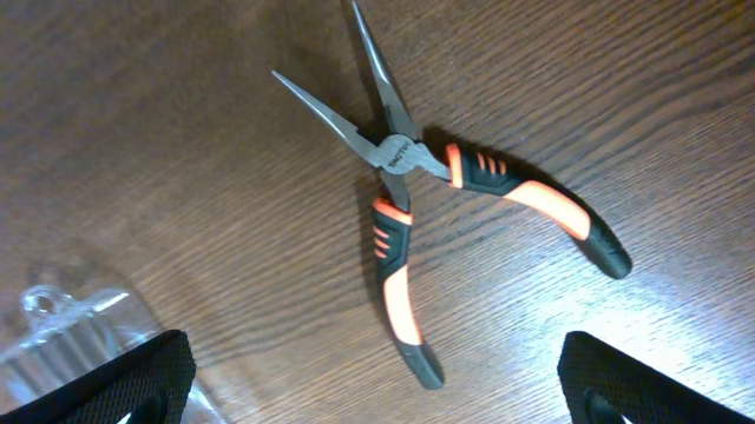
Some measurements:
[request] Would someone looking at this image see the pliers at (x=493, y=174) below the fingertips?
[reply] No.
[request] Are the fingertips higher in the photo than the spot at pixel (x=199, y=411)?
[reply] Yes.
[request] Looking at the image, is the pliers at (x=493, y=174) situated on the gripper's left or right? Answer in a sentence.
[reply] In the photo, the pliers at (x=493, y=174) is found to the right of the gripper.
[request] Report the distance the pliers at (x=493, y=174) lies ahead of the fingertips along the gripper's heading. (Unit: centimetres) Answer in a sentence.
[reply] The forward distance from the fingertips along the gripper's pointing direction to the pliers at (x=493, y=174) is 7.0 cm.
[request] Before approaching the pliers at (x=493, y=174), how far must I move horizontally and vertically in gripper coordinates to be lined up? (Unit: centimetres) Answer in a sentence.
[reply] The alignment correction needed for the pliers at (x=493, y=174) in gripper coordinates is 4.6 cm to the right and 2.2 cm up.
